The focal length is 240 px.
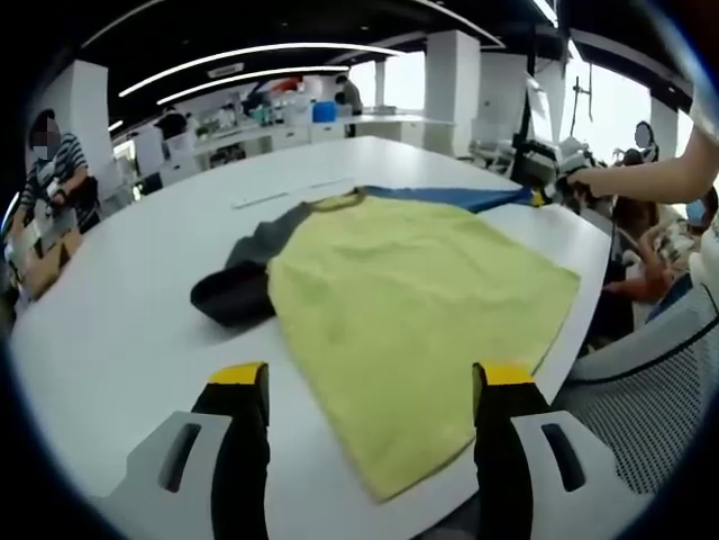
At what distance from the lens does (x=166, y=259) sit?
306mm

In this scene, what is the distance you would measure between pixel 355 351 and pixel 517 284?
20.8 centimetres

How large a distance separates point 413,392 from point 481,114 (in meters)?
4.947

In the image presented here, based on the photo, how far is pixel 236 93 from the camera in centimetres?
389.1

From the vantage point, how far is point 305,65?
170.02 inches

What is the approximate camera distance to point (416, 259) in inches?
11.37

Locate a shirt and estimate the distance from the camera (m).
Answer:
(416, 304), 0.231 m

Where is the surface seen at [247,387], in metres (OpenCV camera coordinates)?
(-0.050, 0.050, 0.080)

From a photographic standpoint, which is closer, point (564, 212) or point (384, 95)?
point (564, 212)

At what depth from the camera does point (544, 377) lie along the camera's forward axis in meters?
0.155

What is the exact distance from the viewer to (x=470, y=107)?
3178 mm

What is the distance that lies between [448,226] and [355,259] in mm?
167

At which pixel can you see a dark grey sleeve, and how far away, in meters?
(242, 280), 0.219 meters

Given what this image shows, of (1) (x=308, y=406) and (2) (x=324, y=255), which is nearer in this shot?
(1) (x=308, y=406)

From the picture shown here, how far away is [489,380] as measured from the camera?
0.086 metres

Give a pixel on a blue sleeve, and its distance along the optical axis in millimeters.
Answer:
(462, 197), 454 millimeters

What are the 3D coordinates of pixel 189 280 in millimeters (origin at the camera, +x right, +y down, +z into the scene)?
(-252, 22, 264)

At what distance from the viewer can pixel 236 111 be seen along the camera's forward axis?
13.484 feet

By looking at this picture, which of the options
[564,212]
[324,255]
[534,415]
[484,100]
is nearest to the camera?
[534,415]

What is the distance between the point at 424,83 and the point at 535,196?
4751 millimetres
